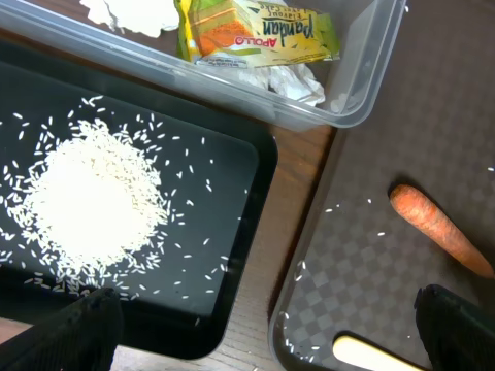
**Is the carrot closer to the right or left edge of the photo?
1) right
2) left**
1

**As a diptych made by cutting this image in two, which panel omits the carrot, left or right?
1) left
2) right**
1

